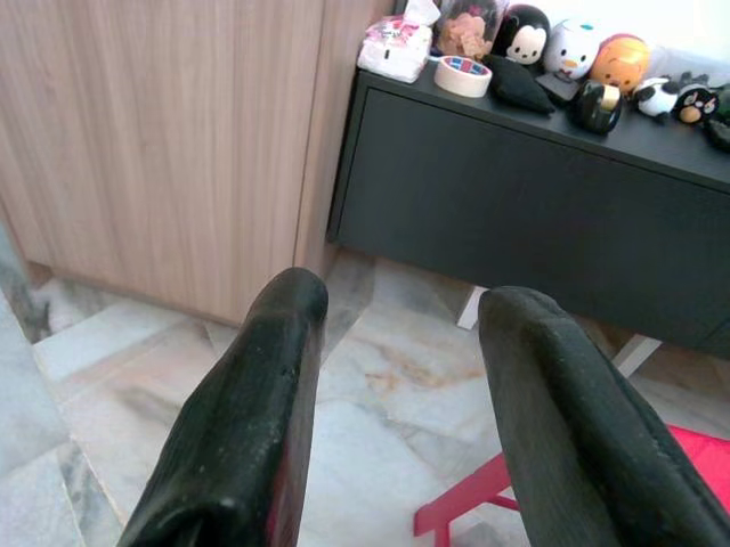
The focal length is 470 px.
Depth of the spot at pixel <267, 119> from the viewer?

It's 621 mm away.

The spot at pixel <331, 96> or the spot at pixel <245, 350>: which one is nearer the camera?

That would be the spot at pixel <245, 350>.

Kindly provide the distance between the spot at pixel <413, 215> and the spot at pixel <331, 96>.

~304 mm

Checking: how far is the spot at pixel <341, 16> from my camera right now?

Estimated at 570 mm.

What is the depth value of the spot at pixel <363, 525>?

768 mm.

